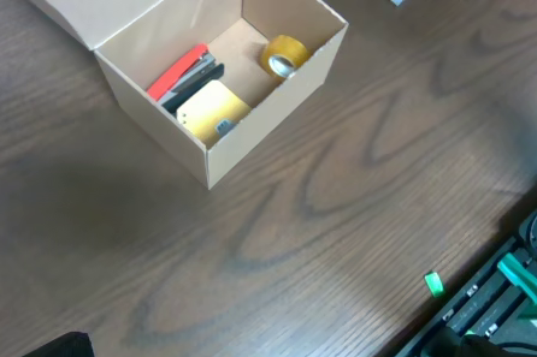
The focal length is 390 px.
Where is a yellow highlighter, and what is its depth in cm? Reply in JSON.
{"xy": [212, 112], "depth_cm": 42.3}
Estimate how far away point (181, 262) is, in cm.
39.1
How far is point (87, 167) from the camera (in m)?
0.405
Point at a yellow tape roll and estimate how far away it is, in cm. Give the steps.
Location: (284, 54)
Opposite edges: (268, 71), (299, 40)
Span in pixels = √((299 - 268)² + (71 - 40)²) = 44 px
True span ≈ 4.9 cm
Depth = focal length · true span / span in pixels = 390 · 4.9 / 44 = 43.4 cm
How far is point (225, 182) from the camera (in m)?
0.418
